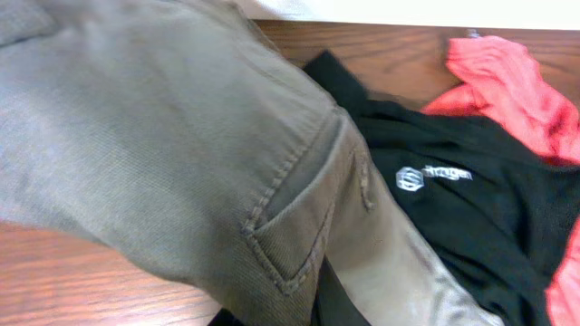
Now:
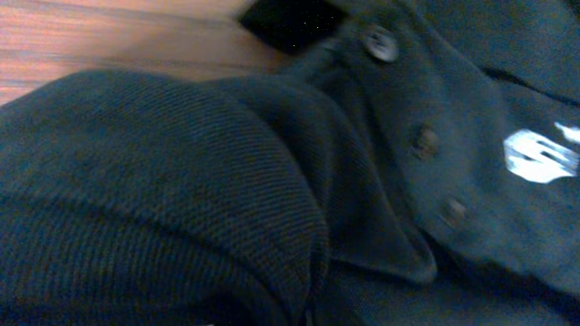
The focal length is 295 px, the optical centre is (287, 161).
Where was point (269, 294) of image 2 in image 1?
on the gripper
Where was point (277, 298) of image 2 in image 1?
on the gripper
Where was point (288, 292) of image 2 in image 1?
on the gripper
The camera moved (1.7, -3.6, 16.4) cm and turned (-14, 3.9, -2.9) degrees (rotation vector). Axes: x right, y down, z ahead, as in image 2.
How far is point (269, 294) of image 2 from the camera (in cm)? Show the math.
In image 1: it moves with the camera, so can't triangulate
Depth ≈ 6.3 cm
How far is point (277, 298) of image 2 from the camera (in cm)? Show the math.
In image 1: it moves with the camera, so can't triangulate
Depth ≈ 6.3 cm
